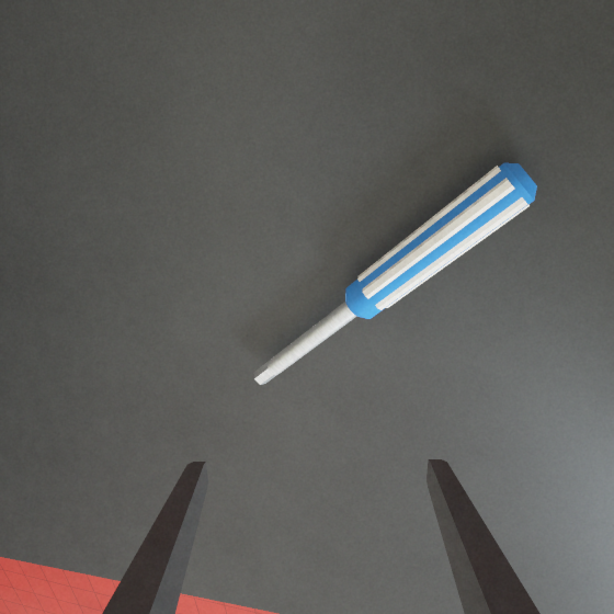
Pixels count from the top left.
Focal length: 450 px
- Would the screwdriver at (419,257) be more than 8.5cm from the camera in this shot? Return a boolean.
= True
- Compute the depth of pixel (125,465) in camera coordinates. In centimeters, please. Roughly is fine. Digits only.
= 27
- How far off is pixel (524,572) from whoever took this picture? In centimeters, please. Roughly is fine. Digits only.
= 22
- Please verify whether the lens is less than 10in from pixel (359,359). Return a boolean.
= True
